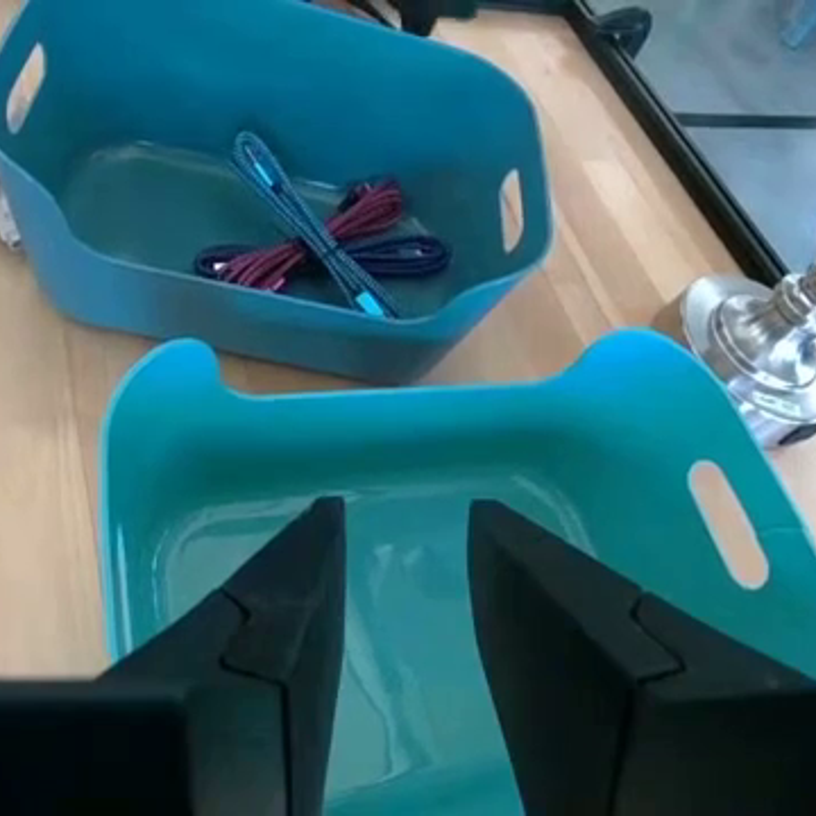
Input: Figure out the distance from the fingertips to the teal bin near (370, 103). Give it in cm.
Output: 40.8 cm
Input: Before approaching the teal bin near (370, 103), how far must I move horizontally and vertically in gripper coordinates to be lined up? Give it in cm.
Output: right: 0.5 cm and up: 7.0 cm
